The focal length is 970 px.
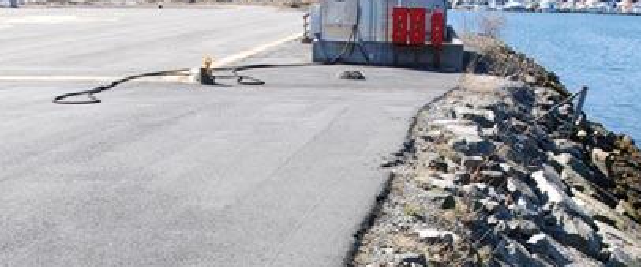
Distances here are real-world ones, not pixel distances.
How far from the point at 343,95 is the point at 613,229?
5.95 m

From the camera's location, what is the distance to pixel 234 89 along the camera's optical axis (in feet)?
57.1

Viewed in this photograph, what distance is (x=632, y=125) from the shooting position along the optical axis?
1098 inches

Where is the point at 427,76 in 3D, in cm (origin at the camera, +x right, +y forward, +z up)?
(226, 2050, 120)

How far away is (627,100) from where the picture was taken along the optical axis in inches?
1335

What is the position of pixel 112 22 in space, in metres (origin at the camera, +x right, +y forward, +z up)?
(-9.30, 43.62, 4.95)

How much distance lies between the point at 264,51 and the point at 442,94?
1019 centimetres

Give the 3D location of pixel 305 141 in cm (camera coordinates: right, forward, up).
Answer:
(-18, 1179, -10)

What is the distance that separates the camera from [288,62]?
22843 millimetres

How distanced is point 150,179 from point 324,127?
13.3 feet

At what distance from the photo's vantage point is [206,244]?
7144mm

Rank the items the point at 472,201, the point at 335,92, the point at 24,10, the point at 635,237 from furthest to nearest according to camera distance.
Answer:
the point at 24,10
the point at 335,92
the point at 635,237
the point at 472,201

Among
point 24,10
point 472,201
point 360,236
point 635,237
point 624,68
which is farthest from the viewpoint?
point 24,10

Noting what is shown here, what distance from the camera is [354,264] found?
6.82 meters

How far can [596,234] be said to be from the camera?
10894 mm

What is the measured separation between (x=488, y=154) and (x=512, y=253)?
403cm

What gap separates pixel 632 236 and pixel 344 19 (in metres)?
11.8

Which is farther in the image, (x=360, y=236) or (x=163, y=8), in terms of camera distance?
(x=163, y=8)

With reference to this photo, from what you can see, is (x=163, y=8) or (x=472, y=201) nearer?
(x=472, y=201)

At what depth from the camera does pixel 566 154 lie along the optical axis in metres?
16.2

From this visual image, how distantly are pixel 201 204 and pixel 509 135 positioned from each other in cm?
728

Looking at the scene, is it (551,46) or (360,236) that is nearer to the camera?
(360,236)

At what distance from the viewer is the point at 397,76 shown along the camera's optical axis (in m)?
20.3
